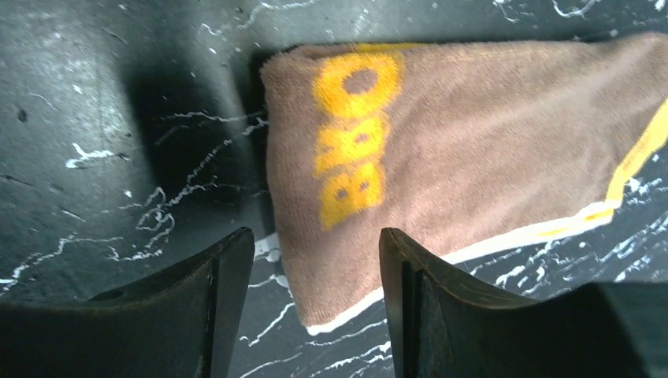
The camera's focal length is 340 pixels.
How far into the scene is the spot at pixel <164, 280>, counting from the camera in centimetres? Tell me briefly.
I'd say 8.3 cm.
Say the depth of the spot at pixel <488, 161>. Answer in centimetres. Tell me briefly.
About 18.1 cm.
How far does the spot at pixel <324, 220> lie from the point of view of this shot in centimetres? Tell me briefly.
The camera is 14.9 cm from the spot at pixel <324, 220>.
